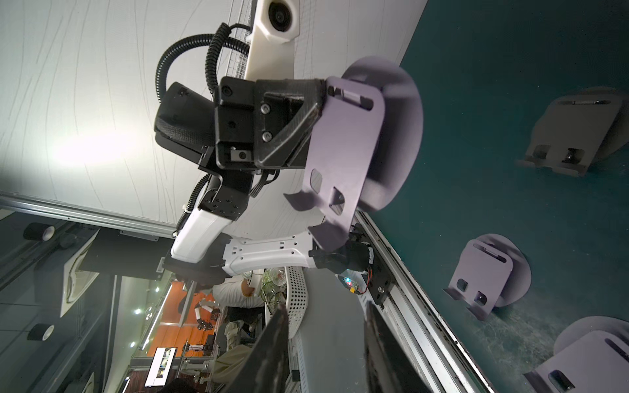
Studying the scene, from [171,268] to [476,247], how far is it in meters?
0.51

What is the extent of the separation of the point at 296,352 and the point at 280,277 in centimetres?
23.6

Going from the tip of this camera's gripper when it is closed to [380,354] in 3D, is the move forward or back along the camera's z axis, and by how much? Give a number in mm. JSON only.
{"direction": "back", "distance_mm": 24}

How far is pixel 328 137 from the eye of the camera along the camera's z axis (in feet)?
0.45

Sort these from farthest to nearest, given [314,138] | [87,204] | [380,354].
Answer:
[87,204], [314,138], [380,354]

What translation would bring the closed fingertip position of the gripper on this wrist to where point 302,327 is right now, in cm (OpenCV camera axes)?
(-7.0, 38.3, 66.2)

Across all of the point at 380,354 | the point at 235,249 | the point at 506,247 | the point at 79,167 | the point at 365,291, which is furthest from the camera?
the point at 79,167

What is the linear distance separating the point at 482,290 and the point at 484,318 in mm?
31

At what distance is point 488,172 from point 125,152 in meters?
0.81

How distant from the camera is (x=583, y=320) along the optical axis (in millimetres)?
214

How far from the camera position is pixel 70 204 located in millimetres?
614

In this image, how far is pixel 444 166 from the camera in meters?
0.41

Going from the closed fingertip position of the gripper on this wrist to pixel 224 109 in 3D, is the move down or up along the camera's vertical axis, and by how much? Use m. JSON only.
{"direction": "up", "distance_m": 0.110}

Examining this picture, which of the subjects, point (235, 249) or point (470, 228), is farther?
point (235, 249)

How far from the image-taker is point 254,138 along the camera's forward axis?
0.589ft

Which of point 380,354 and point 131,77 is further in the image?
point 131,77

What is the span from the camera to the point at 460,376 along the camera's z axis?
0.968 ft

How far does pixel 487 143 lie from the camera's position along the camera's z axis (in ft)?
1.13

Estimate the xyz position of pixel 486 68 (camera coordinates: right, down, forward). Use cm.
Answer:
(28.3, -19.6, 38.0)

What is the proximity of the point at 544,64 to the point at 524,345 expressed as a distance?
0.34 metres

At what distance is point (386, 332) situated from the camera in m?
0.08

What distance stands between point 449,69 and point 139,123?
73.7 centimetres

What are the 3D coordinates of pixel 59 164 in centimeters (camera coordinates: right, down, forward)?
(-67.2, -6.4, 56.5)

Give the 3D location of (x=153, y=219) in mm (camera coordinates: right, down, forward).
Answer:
(-519, 80, 681)

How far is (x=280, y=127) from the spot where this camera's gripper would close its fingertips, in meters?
0.13

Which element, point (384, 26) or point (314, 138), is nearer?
point (314, 138)

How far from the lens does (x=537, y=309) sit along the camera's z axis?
24.6cm
